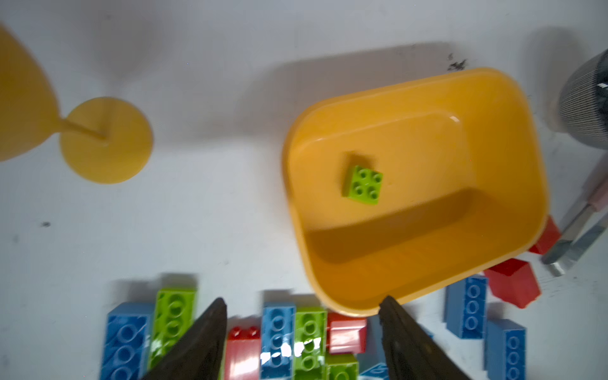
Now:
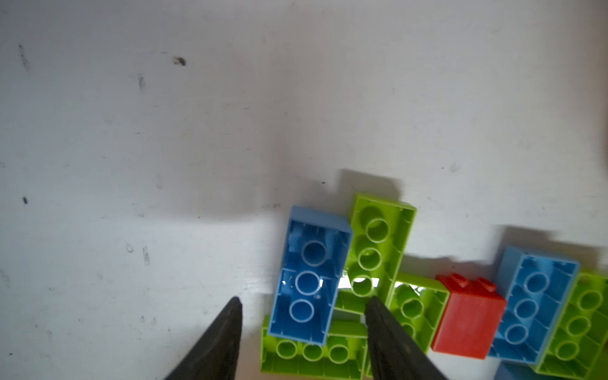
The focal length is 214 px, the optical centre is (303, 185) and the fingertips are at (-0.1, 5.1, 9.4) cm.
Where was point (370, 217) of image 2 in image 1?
[170, 302]
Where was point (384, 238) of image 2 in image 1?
[178, 314]
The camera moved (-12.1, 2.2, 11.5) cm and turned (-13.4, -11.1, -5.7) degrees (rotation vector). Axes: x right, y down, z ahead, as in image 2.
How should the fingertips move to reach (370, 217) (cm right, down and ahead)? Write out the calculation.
Match in image 1: (170, 302)
Lens distortion: small
With the camera's turn undone = (170, 302) rotated by (13.4, 11.1, 5.7) degrees = (223, 227)
Disparity in x = 223 - 370 = -147 px
Pixels from centre = 223 - 303 = -80 px
Depth = (focal length * move right - pixels from centre * move ahead) / disparity = (214 * (-12.1) - (-80) * 11.5) / (-147) = (-2589.4 - (-920)) / (-147) = -1669.4 / (-147) = 11.4 cm
Right of the camera = (x - centre x) * depth / focal length = (370 - 303) * 11.4 / 214 = 3.6 cm
Down from the camera = (y - centre y) * depth / focal length = (217 - 185) * 11.4 / 214 = 1.7 cm
Offset = (right, down, depth) - fingertips = (3.6, 1.7, 11.4) - (-0.1, 5.1, 9.4) = (3.7, -3.4, 2.0) cm
Between the fingers? no
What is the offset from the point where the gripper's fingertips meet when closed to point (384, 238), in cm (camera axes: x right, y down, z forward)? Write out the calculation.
Match in image 1: (178, 314)
Lens distortion: small
With the camera's turn undone = (178, 314) rotated by (13.4, 11.1, 5.7) degrees = (229, 237)
Disparity in x = 229 - 384 = -155 px
Pixels from centre = 229 - 303 = -74 px
Depth = (focal length * move right - pixels from centre * move ahead) / disparity = (214 * (-12.1) - (-74) * 11.5) / (-155) = (-2589.4 - (-851)) / (-155) = -1738.4 / (-155) = 11.2 cm
Right of the camera ≈ 4.2 cm
Down from the camera ≈ 2.6 cm
Offset = (right, down, depth) - fingertips = (4.2, 2.6, 11.2) - (-0.1, 5.1, 9.4) = (4.3, -2.5, 1.8) cm
Between the fingers? no
